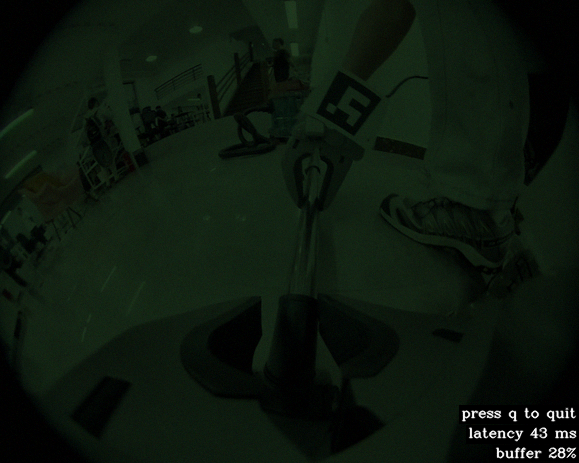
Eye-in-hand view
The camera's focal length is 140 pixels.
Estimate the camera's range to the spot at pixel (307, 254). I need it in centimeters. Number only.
13.3
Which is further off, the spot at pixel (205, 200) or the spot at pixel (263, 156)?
spot at pixel (263, 156)
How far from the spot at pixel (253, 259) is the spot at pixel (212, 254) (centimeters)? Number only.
7.8
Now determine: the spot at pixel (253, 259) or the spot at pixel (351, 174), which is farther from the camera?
spot at pixel (351, 174)
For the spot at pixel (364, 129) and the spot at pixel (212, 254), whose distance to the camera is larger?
spot at pixel (212, 254)
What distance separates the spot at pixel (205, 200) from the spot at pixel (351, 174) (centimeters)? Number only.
48.4
